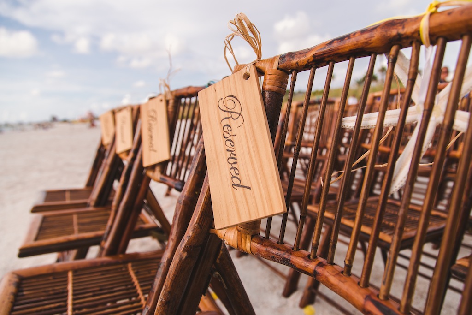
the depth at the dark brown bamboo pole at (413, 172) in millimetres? Approx. 283 mm
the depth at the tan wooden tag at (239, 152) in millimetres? Approx. 375 mm
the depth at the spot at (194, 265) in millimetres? Approx. 452 mm
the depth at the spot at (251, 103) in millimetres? Approx. 367 mm
